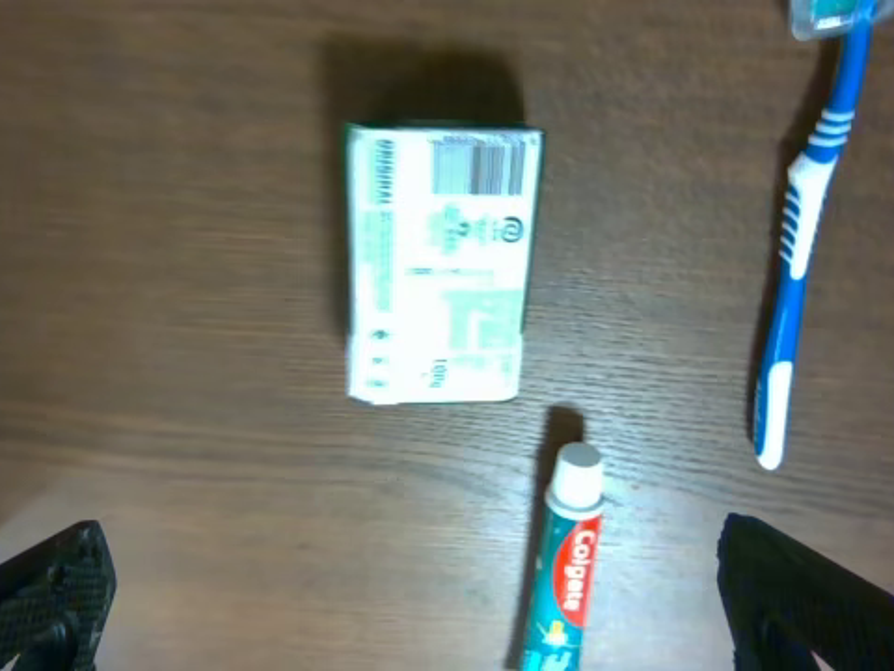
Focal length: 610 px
* **Vertical direction from the gripper's centerline to the toothbrush at (811,170) in wrist view:** Up
* **the toothbrush at (811,170) left/right from fingers:** Right 13 centimeters
* **the toothbrush at (811,170) range from camera:** 19 centimeters
